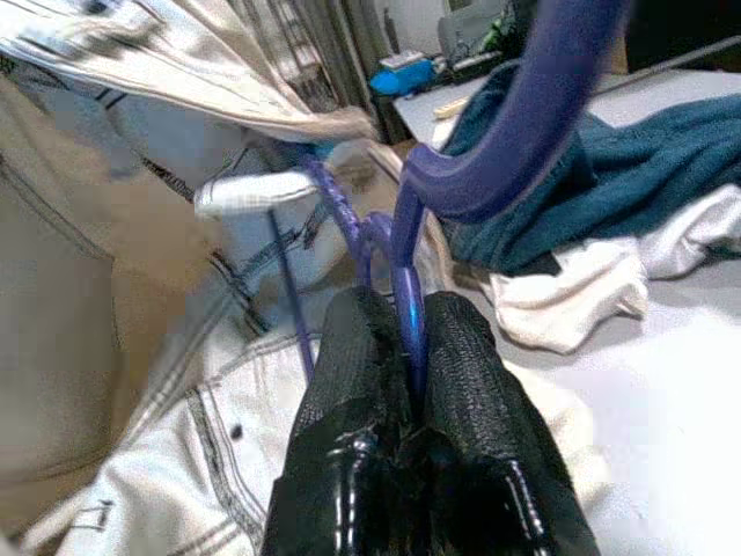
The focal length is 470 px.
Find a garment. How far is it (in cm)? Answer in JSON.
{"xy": [547, 312], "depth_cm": 27.7}
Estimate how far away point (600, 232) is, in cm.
30.7
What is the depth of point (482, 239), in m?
0.320
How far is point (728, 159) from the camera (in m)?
0.273
